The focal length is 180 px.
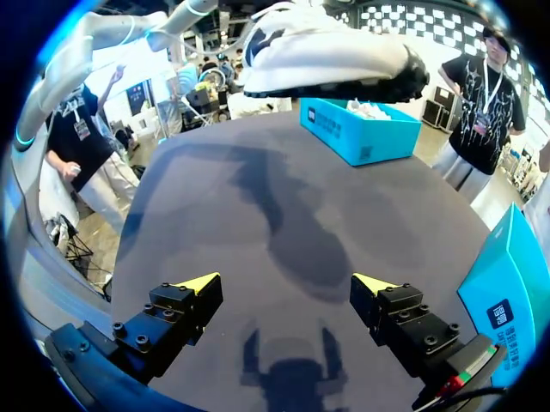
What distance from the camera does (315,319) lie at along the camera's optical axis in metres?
0.215

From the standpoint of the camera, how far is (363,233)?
0.315 metres

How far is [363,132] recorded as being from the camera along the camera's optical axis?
0.392 meters

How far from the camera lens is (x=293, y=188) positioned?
15.89 inches

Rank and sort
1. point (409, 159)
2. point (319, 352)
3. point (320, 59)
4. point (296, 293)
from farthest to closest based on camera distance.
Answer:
1. point (409, 159)
2. point (296, 293)
3. point (319, 352)
4. point (320, 59)

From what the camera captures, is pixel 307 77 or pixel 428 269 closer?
pixel 307 77

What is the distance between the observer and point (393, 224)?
12.84 inches

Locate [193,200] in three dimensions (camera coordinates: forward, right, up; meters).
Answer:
(0.385, -0.220, 0.025)

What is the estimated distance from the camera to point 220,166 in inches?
18.80

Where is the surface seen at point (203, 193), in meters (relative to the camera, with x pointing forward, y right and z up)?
(0.400, -0.201, 0.042)

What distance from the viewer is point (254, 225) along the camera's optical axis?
13.12 inches

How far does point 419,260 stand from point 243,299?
316 mm

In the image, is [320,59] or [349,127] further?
[349,127]

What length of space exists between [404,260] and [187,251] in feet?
1.294

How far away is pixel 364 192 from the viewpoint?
0.392m

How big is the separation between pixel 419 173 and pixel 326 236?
0.417 m

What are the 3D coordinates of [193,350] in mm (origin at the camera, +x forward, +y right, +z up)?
(173, -133, -199)

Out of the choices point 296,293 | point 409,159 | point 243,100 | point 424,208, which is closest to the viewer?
point 296,293

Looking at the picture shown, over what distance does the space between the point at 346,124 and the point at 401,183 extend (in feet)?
0.714

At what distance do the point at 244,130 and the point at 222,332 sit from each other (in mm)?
687

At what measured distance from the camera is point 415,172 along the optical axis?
0.462m

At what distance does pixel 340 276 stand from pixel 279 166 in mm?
317

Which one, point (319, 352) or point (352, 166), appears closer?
point (319, 352)
